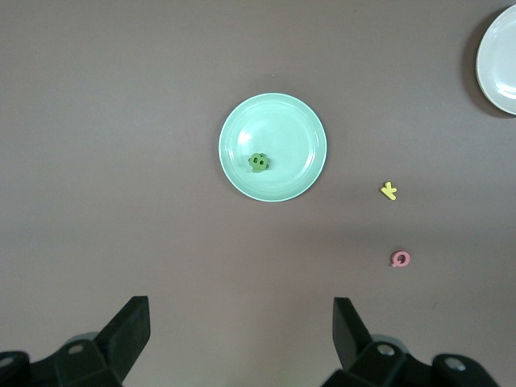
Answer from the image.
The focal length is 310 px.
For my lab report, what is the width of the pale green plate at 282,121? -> 20.0 centimetres
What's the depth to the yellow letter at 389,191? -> 60.7 centimetres
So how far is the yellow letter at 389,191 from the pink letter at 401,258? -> 14.1 centimetres
